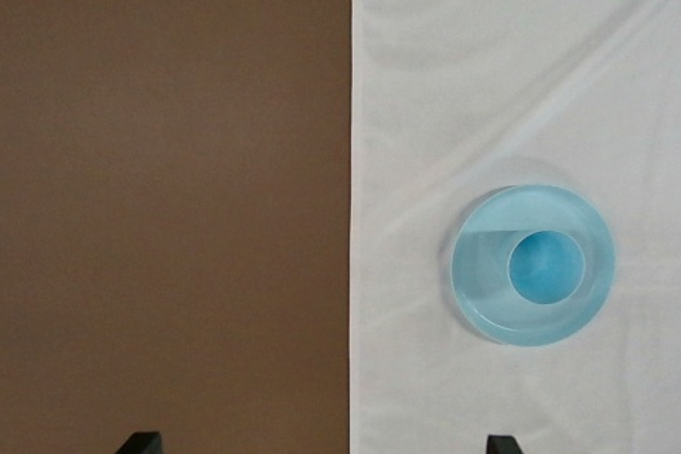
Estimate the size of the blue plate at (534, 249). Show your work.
Real span ≈ 18.5 cm
Edge pixels: (452, 265), (613, 265)
Span in pixels = 613 − 452 = 161 px
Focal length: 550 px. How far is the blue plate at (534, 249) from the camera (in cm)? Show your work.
Depth = focal length × real span / span in pixels = 550 × 18.5 / 161 = 63.2 cm
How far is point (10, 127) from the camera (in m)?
0.602
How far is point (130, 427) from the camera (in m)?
0.661
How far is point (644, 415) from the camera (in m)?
0.659
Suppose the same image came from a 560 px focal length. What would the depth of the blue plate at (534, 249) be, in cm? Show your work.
Depth = focal length × real span / span in pixels = 560 × 18.5 / 161 = 64.3 cm
